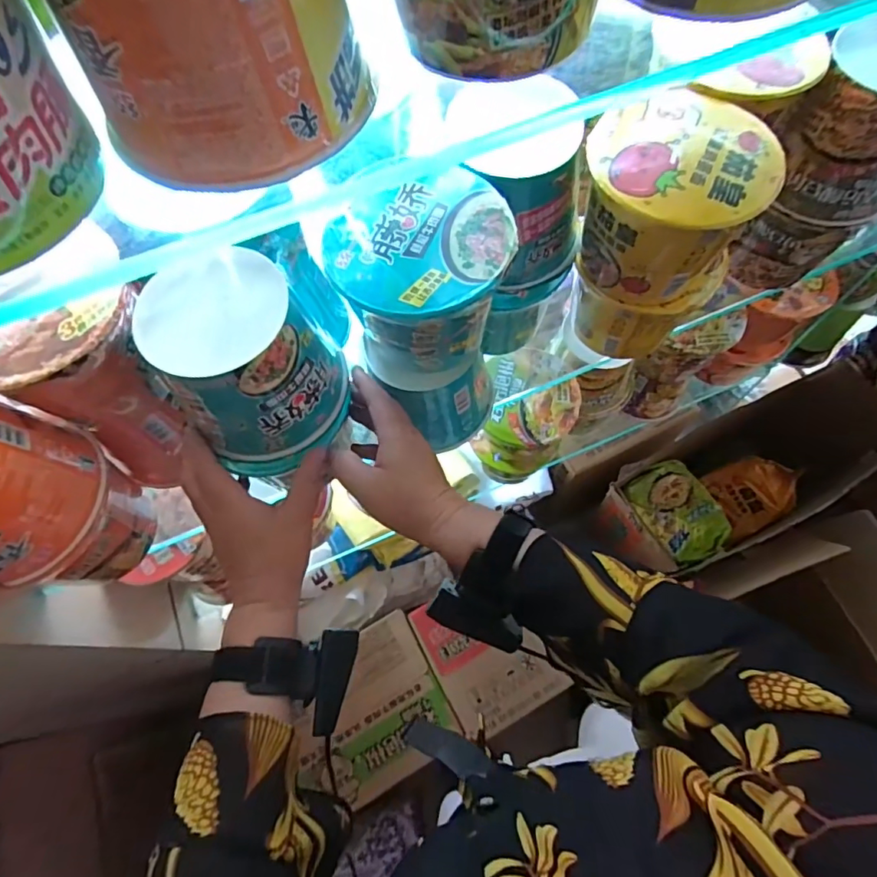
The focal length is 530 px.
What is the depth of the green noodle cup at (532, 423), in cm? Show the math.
Edge pixels: (522, 348), (522, 481)
True span ~ 17.9 cm
Span in pixels = 481 - 348 = 133 px
Depth = focal length * true span / span in pixels = 530 * 17.9 / 133 = 71.3 cm
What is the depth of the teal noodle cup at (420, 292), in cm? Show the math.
Edge pixels: (370, 196), (457, 379)
True span ~ 16.0 cm
Span in pixels = sqrt((457 - 370)**2 + (379 - 196)**2) = 203 px
Depth = focal length * true span / span in pixels = 530 * 16.0 / 203 = 41.8 cm
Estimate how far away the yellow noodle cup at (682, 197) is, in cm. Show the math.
Edge pixels: (665, 89), (664, 303)
True span ~ 17.2 cm
Span in pixels = sqrt((665 - 664)**2 + (303 - 89)**2) = 214 px
Depth = focal length * true span / span in pixels = 530 * 17.2 / 214 = 42.6 cm
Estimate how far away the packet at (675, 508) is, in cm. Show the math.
Edge pixels: (645, 471), (715, 555)
True span ~ 19.1 cm
Span in pixels = sqrt((715 - 645)**2 + (555 - 471)**2) = 109 px
Depth = focal length * true span / span in pixels = 530 * 19.1 / 109 = 92.9 cm
